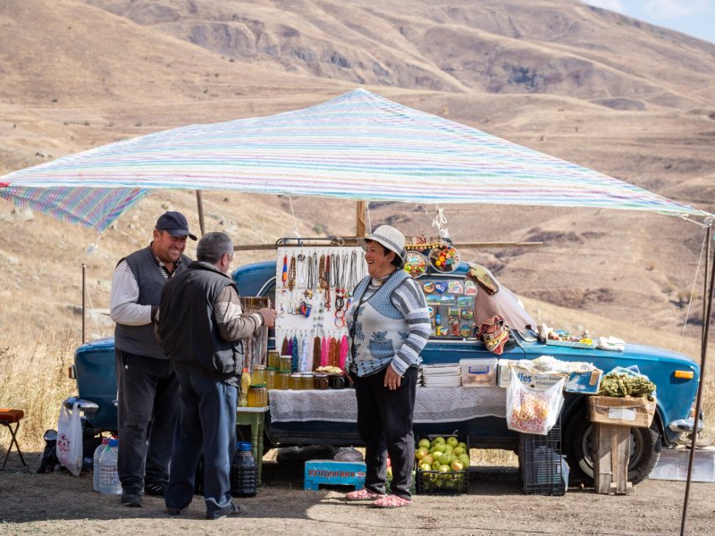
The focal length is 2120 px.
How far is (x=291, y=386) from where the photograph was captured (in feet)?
51.7

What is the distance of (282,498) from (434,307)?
1873 mm

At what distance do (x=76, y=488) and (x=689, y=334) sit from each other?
54099mm

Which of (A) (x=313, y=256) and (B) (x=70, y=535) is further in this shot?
(A) (x=313, y=256)

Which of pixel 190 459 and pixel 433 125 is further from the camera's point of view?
pixel 433 125

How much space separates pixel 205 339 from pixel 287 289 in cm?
372

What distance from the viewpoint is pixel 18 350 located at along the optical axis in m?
22.8

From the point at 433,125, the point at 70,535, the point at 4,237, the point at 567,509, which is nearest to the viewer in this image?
the point at 70,535

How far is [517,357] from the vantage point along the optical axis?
1577cm

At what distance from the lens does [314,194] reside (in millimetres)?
14039

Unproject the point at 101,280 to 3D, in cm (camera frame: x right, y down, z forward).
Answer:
(-562, 26, 4654)

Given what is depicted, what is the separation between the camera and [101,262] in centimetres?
4872

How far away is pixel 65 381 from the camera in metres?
21.4

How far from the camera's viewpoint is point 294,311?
1615cm

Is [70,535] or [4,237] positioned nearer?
[70,535]

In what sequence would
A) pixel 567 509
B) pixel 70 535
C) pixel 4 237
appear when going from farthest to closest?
pixel 4 237 > pixel 567 509 > pixel 70 535

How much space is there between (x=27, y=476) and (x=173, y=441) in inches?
126

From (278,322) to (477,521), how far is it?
9.96 ft

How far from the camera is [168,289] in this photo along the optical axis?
1275 centimetres

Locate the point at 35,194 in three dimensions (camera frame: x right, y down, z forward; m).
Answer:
(-2.54, -0.58, 16.72)

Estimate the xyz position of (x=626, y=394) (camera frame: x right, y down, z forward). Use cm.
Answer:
(197, 92, 1546)

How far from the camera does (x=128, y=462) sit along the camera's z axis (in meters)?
13.8

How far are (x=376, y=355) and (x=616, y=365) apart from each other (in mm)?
3115
